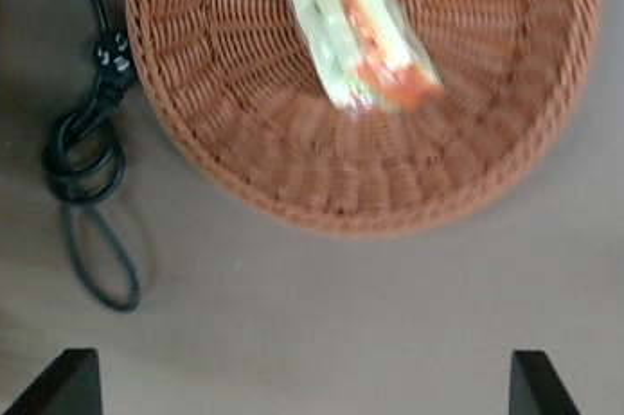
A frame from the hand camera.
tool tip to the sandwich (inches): 9.9
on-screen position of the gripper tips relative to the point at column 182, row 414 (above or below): above
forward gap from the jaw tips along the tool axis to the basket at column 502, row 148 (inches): 11.7
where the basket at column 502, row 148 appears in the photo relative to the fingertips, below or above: above
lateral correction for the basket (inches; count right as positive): 4.2
